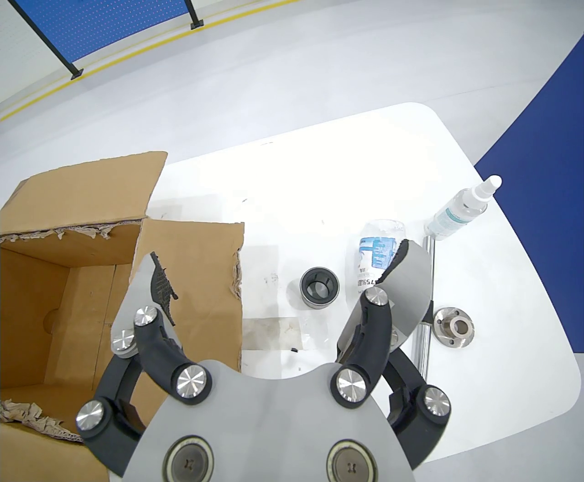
Query: Say the depth of the spray bottle at (459, 213). Spell it out.
Result: twenty-nine centimetres
Query: Please report the distance between the lens and the white table at (503, 297). Spell it out.
Result: thirty-one centimetres
Query: I want to know how far the steel flange at (452, 328) is from the spray bottle at (459, 213). Spell it out.
Result: sixteen centimetres
Query: Depth of the steel rod at (420, 348) from the viewer? Spell it out.
Result: thirty centimetres
